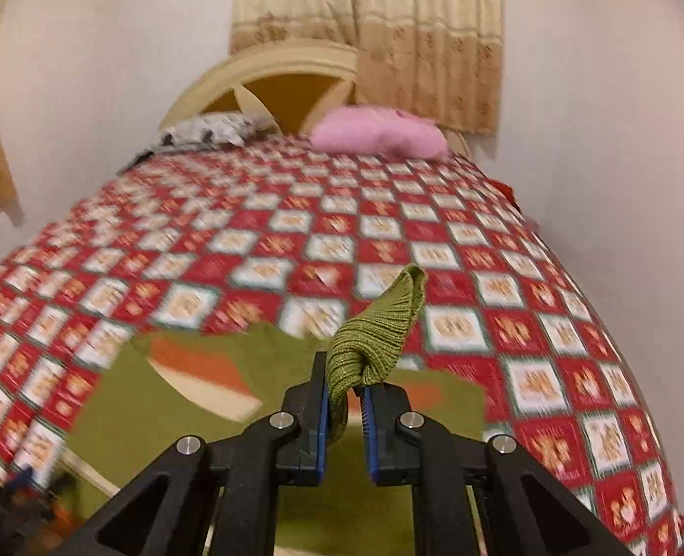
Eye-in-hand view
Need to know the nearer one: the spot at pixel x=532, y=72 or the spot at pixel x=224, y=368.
The spot at pixel x=224, y=368.
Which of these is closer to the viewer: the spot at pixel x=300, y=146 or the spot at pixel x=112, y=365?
The spot at pixel x=112, y=365.
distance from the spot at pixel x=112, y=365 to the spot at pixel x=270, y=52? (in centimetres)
About 164 centimetres.
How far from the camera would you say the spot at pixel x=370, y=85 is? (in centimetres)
About 134 centimetres.
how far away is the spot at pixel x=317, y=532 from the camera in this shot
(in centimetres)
About 17 centimetres.
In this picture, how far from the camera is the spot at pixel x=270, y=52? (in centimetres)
About 127 centimetres.
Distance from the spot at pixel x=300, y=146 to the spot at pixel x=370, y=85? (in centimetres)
About 54 centimetres.
